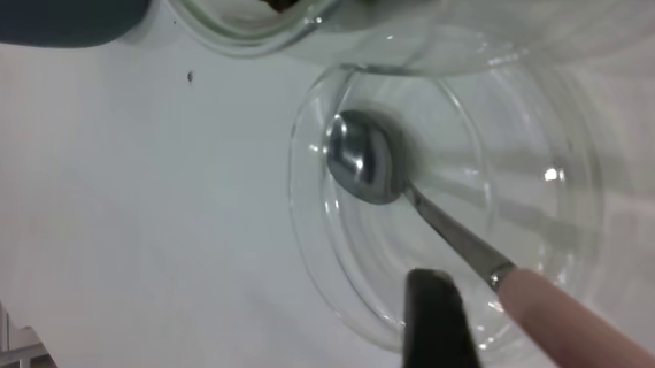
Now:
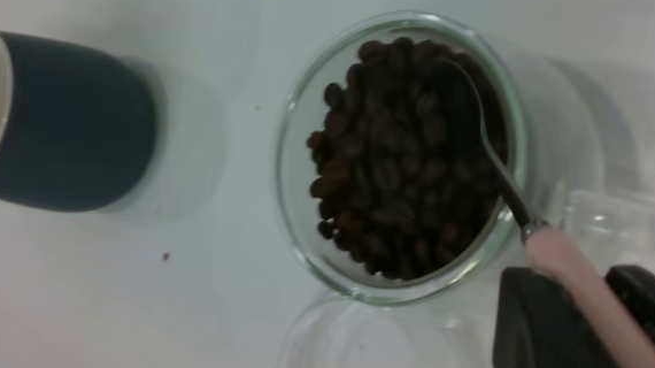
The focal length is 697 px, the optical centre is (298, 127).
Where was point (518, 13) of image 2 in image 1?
out of view
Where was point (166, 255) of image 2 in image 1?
[190, 76]
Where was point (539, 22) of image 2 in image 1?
out of view
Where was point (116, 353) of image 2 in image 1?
[171, 199]
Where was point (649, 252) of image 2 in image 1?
out of view
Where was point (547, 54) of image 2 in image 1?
out of view
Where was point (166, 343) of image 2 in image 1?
[209, 178]
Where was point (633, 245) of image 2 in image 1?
out of view
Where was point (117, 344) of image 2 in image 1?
[170, 189]
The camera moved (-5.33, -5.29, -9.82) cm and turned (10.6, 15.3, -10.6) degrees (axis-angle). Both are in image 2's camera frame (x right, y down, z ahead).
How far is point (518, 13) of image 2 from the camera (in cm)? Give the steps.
In image 1: out of view, so can't triangulate
Estimated depth ≈ 27.7 cm
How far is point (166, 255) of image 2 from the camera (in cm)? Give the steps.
In image 1: (190, 76)
Lens distortion: small
Without the rotation = (190, 76) rotated by (-10.6, -15.3, 10.6) degrees = (-13, 168)
Disparity in x = -13 − 166 = -179 px
Pixels from centre = -13 − 298 = -311 px
Depth = (focal length × move right − pixels from centre × move ahead) / disparity = (697 × (-5.33) − (-311) × (-9.82)) / (-179) = (-3715.01 − 3054.02) / (-179) = -6769.03 / (-179) = 37.8 cm
